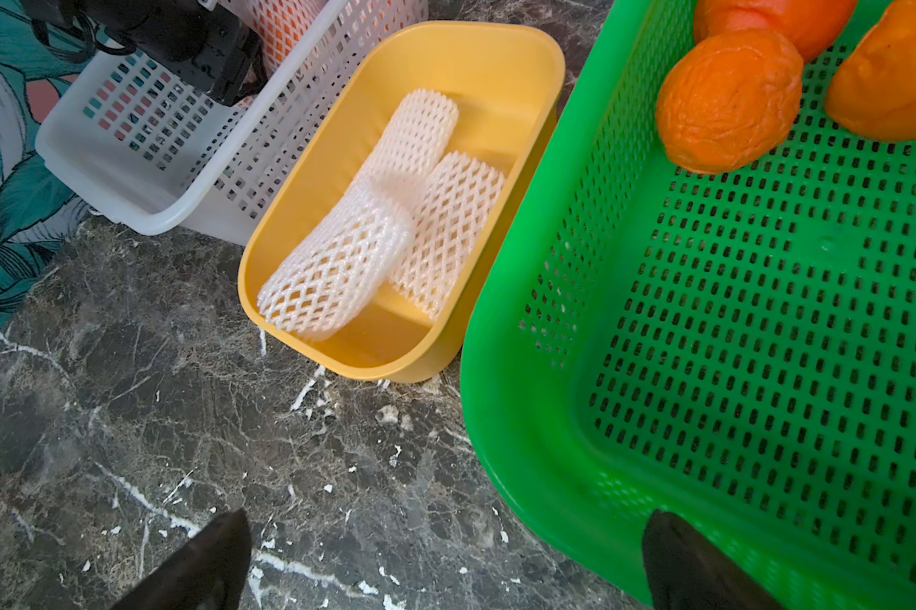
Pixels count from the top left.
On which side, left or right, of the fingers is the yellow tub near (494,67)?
The lateral correction needed for the yellow tub near (494,67) is to the right.
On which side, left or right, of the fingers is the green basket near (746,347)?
The lateral correction needed for the green basket near (746,347) is to the right.
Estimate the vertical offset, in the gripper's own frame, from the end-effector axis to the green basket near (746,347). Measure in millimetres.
For the arm to point straight at the green basket near (746,347), its up/down shift in the tool frame is 31 millimetres down.
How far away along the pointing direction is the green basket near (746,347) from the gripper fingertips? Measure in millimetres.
Only counting the approach direction, the green basket near (746,347) is forward of the fingertip plane by 123 millimetres.
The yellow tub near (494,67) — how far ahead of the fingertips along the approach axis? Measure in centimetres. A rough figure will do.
The fingertips would come level with the yellow tub near (494,67) after a forward move of 29 centimetres.
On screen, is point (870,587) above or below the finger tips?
Point (870,587) appears below the finger tips in the image.
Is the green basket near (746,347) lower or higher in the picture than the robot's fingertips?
In the picture, the green basket near (746,347) appears higher than the robot's fingertips.
